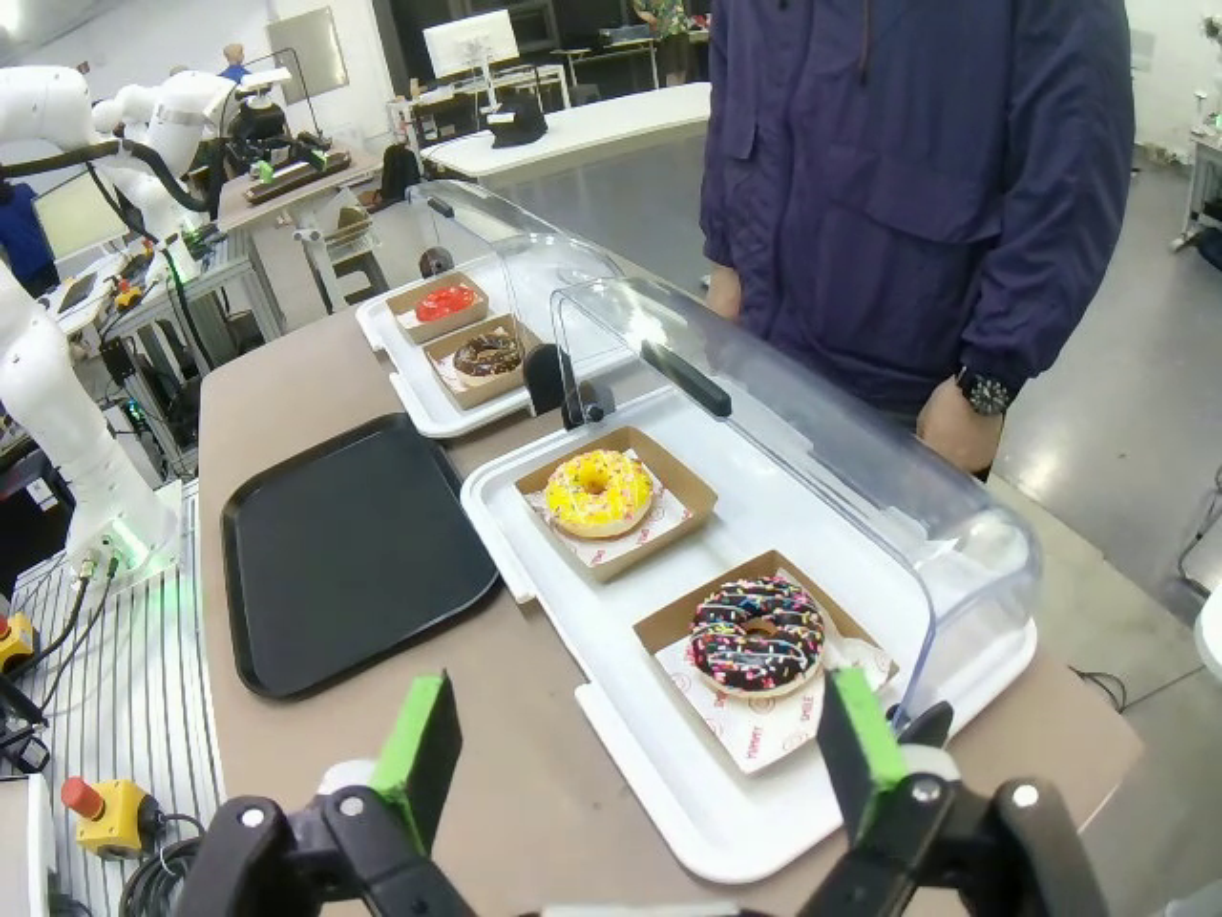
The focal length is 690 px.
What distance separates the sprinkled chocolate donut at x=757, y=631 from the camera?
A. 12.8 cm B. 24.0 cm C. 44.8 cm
C. 44.8 cm
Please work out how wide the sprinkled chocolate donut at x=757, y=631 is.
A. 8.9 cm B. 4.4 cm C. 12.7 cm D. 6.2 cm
A. 8.9 cm
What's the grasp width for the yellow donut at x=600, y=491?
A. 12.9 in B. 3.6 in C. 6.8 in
B. 3.6 in
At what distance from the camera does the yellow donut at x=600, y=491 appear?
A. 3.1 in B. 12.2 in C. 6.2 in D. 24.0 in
D. 24.0 in
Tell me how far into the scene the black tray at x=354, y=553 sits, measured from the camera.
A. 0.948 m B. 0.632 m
B. 0.632 m
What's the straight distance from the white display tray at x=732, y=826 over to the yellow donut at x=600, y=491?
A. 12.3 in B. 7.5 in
A. 12.3 in
